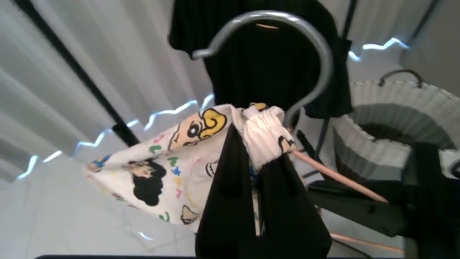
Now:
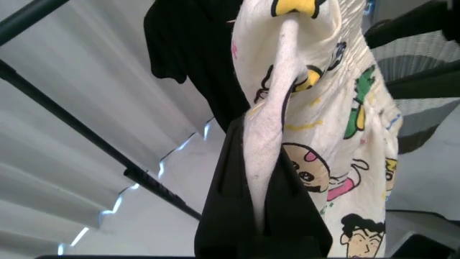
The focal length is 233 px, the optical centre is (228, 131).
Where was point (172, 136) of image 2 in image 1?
[171, 98]
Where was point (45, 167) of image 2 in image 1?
[39, 83]
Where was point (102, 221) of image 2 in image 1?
[78, 151]
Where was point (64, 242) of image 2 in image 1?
[38, 156]
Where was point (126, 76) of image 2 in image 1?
[144, 23]
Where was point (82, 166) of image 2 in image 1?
[75, 94]
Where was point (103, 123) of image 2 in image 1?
[108, 61]
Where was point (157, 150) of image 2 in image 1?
[153, 105]
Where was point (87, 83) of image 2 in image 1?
[103, 17]
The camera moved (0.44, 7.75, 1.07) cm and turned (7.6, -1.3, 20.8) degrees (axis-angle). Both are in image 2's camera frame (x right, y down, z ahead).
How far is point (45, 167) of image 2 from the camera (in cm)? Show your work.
In image 1: (39, 83)
Lens distortion: small
Corrected for the turn = (39, 83) rotated by (-7.6, 1.3, -20.8) degrees = (48, 182)
Parallax in y = 182 - 167 = 15 px
Pixels from centre = 182 - 131 = 51 px
Depth = (focal length * move down - pixels from centre * move ahead) / parallax = (233 * 7.75 - 51 * 1.07) / 15 = (1805.75 - 54.57) / 15 = 1751.18 / 15 = 116.7 cm
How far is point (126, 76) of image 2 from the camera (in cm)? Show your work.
In image 1: (144, 23)
Lens distortion: small
Corrected for the turn = (144, 23) rotated by (-7.6, 1.3, -20.8) degrees = (127, 92)
Parallax in y = 92 - 76 = 16 px
Pixels from centre = 92 - 131 = -39 px
Depth = (focal length * move down - pixels from centre * move ahead) / parallax = (233 * 7.75 - (-39) * 1.07) / 16 = (1805.75 - (-41.73)) / 16 = 1847.48 / 16 = 115.5 cm
